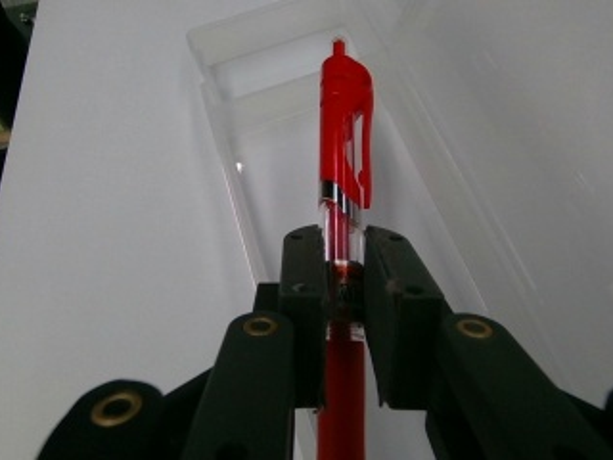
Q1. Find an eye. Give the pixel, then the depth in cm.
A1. no eye visible

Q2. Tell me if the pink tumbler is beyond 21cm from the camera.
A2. no pink tumbler visible

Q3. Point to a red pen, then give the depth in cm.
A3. (345, 144), 9.9cm

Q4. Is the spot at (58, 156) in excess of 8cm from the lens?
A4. yes

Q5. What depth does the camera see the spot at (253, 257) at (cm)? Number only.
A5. 15.1

